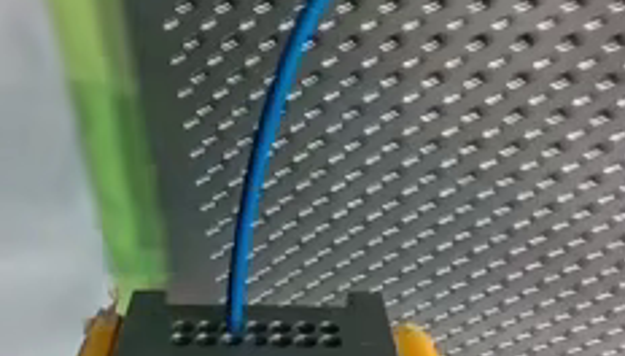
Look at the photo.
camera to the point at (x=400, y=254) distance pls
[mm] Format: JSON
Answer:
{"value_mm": 489}
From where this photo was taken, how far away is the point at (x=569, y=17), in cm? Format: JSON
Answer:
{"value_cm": 38.5}
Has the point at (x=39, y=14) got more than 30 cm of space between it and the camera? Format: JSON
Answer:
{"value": true}
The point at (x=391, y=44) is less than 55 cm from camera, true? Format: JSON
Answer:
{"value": true}
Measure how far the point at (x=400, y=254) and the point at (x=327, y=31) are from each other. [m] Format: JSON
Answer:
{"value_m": 0.152}
